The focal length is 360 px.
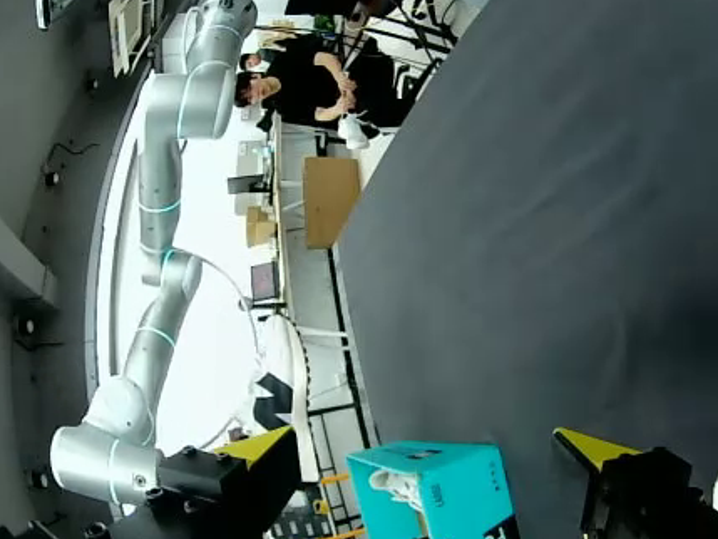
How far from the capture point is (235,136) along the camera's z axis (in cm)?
418.3

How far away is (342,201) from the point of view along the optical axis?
3161mm

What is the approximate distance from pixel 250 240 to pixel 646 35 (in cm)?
353.7

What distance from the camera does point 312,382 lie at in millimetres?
3255

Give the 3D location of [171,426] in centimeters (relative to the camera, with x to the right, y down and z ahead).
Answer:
(-181.5, 136.5, 273.0)

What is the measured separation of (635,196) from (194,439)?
3.468 metres

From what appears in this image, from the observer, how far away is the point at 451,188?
589 millimetres

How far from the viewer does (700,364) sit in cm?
19.9

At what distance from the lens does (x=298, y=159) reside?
164.61 inches

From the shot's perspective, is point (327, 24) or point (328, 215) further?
point (327, 24)

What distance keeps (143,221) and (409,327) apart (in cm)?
63.0

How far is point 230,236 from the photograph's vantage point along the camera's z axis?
3.670m

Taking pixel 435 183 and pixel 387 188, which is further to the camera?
pixel 387 188

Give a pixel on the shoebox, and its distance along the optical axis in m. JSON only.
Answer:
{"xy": [439, 534], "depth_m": 0.394}

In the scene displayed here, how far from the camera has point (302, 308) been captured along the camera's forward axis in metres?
3.565

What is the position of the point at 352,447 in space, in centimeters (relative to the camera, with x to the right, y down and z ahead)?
(-11.9, 171.8, 314.1)

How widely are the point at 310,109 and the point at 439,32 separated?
87.5 centimetres

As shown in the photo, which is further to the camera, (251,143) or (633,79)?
(251,143)
